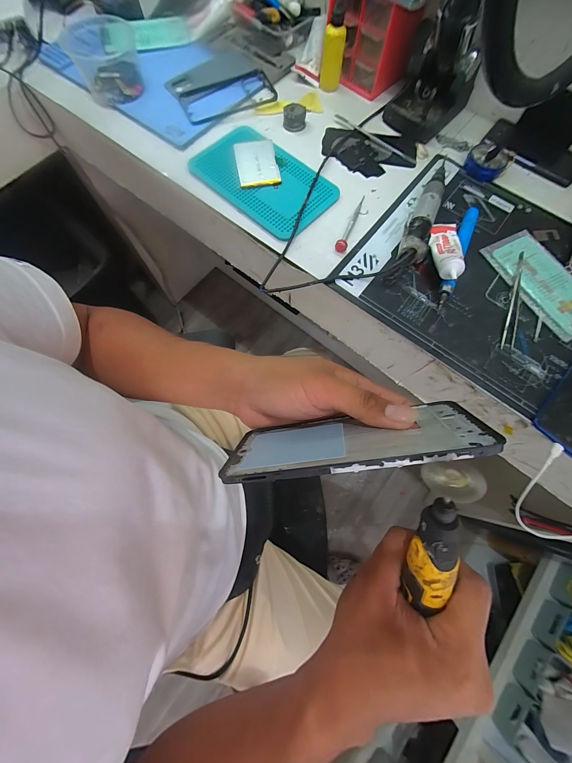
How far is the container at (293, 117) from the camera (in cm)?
49.0
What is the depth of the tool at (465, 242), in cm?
40.8
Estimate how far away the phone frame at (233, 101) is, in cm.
50.5
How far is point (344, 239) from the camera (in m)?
0.42
